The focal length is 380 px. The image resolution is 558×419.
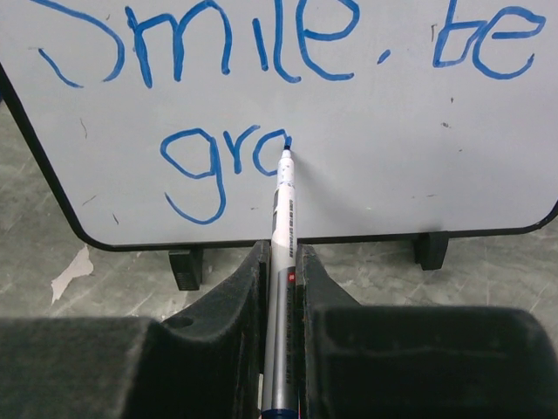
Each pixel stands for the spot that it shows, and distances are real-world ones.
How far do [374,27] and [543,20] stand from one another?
0.074m

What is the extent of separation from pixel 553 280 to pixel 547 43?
0.584ft

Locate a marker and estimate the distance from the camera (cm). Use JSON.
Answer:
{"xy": [283, 214], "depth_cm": 15.6}

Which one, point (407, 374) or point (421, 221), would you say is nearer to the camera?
point (407, 374)

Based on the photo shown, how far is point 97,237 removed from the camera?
0.234 m

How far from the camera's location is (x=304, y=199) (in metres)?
0.218

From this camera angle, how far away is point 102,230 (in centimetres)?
23.1

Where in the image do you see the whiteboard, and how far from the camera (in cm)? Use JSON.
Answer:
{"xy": [414, 157], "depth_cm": 20.0}

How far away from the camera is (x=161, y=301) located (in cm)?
25.5

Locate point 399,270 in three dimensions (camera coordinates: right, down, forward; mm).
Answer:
(85, 43, 261)

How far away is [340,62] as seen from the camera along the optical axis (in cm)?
16.7

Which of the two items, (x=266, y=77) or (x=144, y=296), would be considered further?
(x=144, y=296)

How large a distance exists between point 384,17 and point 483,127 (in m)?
0.080

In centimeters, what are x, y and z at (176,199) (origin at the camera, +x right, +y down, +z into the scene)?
(-5.7, -0.6, 21.6)

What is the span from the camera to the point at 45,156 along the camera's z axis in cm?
19.8

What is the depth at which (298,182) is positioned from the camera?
0.679ft

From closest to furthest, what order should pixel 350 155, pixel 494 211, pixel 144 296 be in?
pixel 350 155 < pixel 494 211 < pixel 144 296

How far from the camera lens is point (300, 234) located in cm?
23.5

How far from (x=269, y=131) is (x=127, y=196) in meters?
0.089
